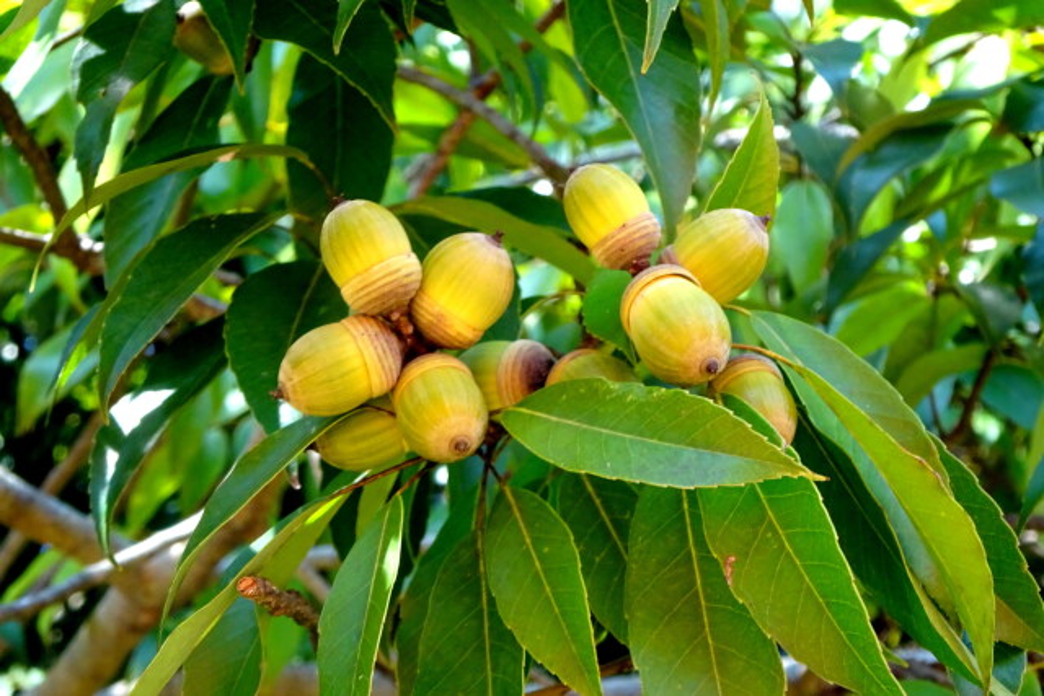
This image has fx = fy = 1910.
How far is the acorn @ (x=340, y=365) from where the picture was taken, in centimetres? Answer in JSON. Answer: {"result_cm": 32.7}
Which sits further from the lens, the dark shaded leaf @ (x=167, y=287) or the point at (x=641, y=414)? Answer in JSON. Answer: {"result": "dark shaded leaf @ (x=167, y=287)"}
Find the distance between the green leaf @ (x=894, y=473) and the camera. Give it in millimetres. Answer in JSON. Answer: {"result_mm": 317}
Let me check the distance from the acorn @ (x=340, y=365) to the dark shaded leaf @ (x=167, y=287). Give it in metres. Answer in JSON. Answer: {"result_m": 0.073}
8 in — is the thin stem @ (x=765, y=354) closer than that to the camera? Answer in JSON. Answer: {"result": false}
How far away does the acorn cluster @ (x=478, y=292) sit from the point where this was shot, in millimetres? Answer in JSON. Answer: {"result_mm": 340}
